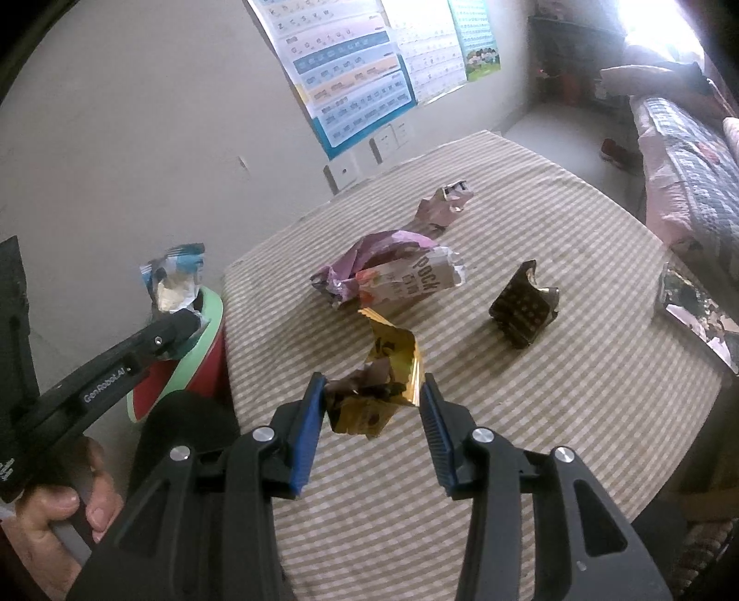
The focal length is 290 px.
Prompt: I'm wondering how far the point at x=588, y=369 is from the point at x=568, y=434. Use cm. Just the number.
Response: 5.9

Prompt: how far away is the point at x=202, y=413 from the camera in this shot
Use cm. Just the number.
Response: 23.3

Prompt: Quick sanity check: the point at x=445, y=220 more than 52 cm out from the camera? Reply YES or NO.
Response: NO

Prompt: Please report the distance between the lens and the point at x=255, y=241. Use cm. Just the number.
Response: 62.7

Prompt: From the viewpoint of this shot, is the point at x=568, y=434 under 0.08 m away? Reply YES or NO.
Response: NO

